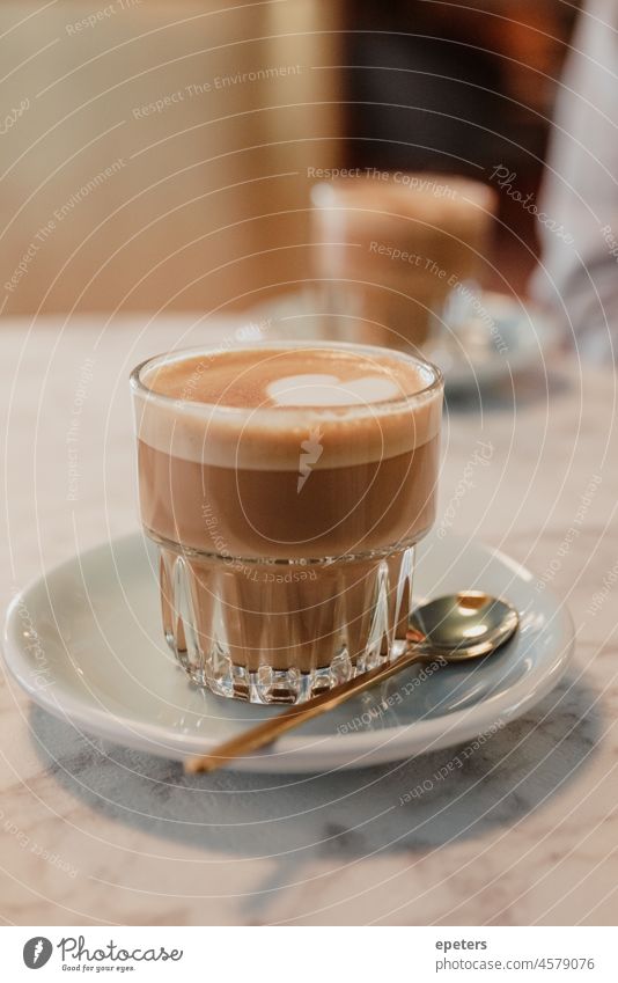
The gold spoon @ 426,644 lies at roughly 15.5 in from the camera.
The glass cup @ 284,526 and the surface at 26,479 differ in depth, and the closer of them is the glass cup @ 284,526.
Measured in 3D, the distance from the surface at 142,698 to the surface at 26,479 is 6.9 in.
